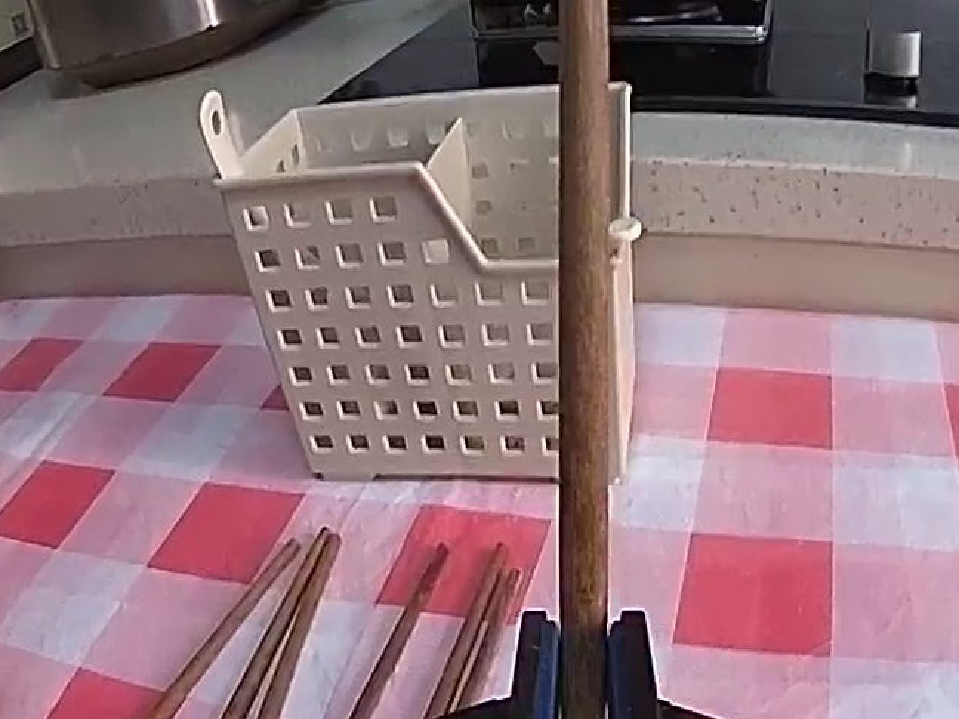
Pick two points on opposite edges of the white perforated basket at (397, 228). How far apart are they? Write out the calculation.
Physical size ≈ 16.4 cm
Opposite edges: (379, 99), (385, 477)
Size in the image = √((385 - 379)² + (477 - 99)²) = 378 px
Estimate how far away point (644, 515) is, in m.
0.367
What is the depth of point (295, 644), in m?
0.320
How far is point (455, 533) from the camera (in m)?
0.368
